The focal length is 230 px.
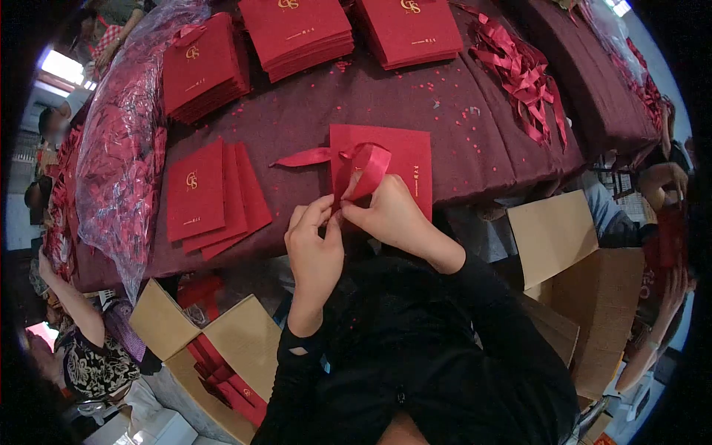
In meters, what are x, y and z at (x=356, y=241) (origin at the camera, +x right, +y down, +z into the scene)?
(0.001, 0.029, 0.364)

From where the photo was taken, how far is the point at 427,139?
0.969 feet

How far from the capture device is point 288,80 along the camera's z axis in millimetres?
306

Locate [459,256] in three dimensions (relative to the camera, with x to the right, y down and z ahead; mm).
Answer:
(126, 41, 253)

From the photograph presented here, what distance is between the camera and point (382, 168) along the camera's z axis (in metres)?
0.214

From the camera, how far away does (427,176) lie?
0.965ft

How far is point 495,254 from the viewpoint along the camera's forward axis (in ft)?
3.458

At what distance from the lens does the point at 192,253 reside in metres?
0.297

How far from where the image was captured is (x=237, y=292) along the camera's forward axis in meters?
1.065

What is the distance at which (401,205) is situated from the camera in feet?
0.756

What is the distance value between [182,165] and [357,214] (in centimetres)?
31.3

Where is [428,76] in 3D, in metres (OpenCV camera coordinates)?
(0.117, -0.235, 0.297)

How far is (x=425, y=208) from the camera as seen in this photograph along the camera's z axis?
0.295 m

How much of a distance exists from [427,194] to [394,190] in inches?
3.41
